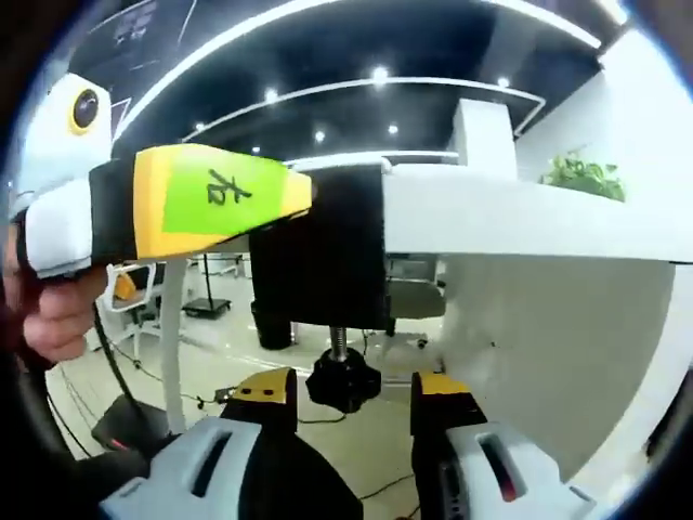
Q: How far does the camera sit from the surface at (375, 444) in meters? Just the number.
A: 0.62
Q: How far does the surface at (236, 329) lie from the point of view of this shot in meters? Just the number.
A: 1.50
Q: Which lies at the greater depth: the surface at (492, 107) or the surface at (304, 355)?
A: surface at (492, 107)
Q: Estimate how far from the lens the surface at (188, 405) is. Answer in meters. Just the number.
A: 0.66
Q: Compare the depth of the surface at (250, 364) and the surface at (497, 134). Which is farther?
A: surface at (497, 134)
